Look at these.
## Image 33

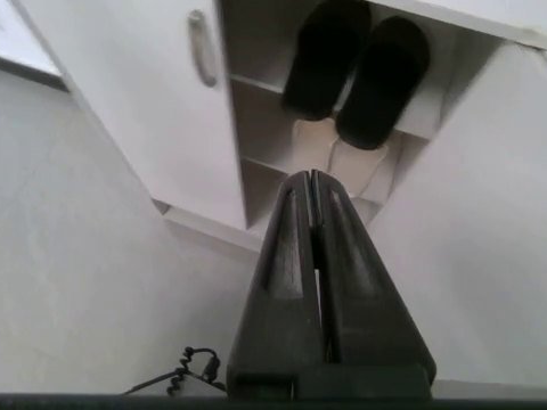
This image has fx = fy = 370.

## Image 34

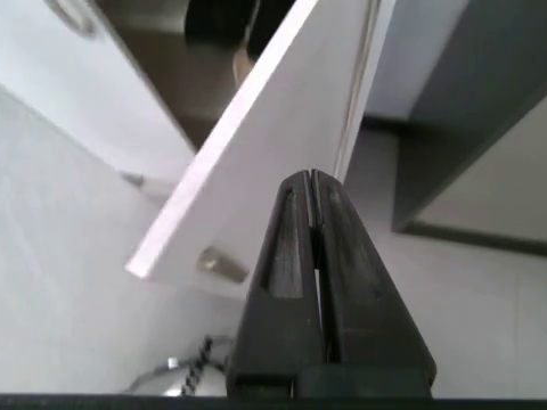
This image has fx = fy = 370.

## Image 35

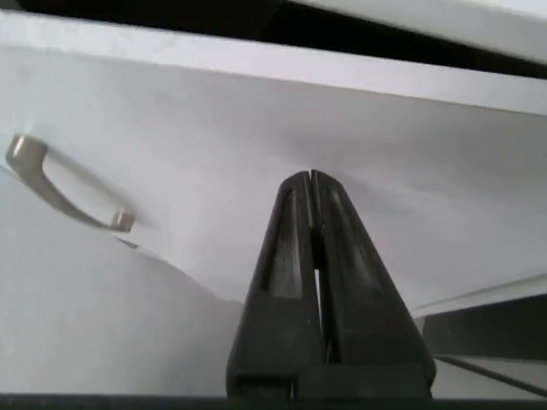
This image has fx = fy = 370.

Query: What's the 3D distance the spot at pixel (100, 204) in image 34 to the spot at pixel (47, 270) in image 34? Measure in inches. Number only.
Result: 10.4
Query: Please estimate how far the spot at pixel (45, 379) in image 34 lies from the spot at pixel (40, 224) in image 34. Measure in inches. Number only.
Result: 18.1
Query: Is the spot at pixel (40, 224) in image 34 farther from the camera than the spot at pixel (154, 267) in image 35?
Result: yes
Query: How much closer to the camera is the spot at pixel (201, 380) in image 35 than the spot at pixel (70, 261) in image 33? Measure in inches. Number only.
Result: 8.8
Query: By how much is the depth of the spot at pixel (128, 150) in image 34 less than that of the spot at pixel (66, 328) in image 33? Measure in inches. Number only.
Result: 9.1
